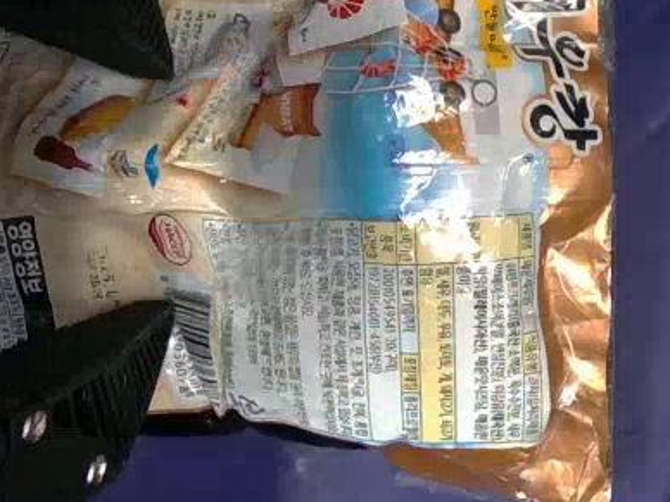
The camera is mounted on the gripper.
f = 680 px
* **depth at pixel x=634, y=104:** 7.7 inches
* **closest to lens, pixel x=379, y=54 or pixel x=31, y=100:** pixel x=379, y=54
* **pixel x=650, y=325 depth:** 7.7 inches
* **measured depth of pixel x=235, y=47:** 7.2 inches
